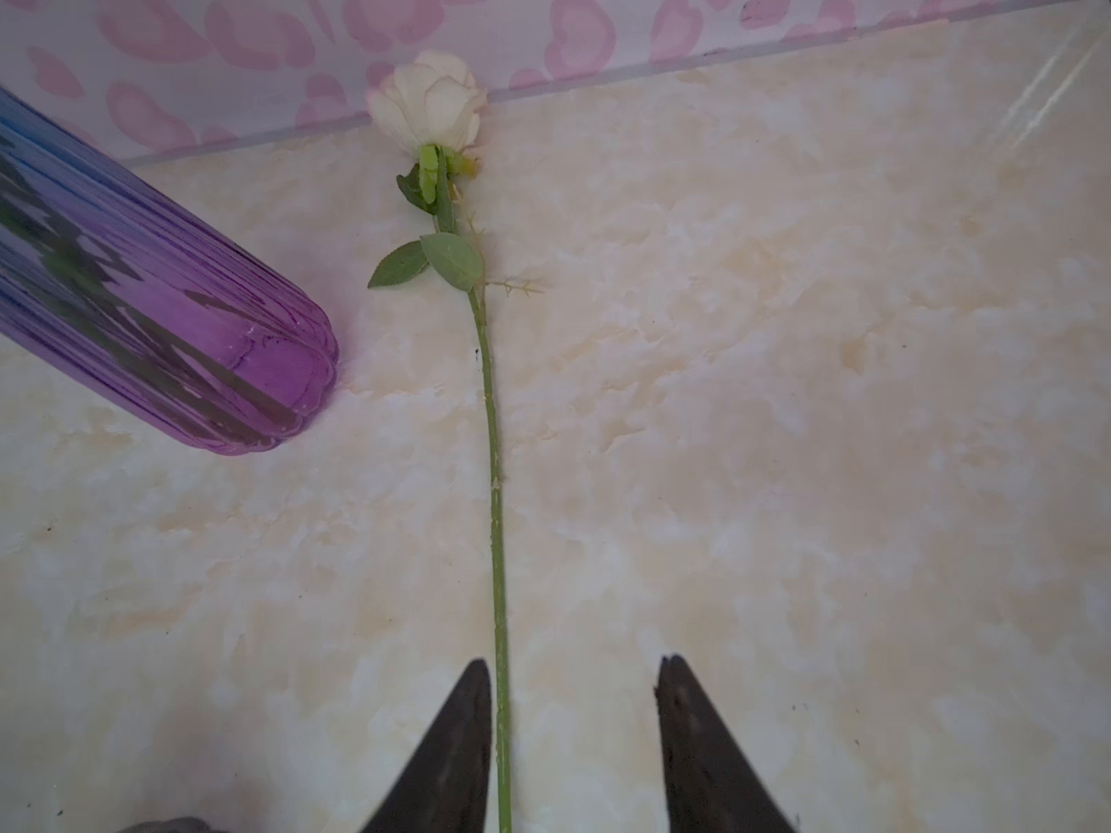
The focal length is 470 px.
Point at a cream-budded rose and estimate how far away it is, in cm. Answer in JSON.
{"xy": [425, 105], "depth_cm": 31.0}
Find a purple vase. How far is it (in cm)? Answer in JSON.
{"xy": [45, 238], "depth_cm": 16.5}
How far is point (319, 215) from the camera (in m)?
0.355
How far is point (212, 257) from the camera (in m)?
0.219
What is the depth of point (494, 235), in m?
0.328
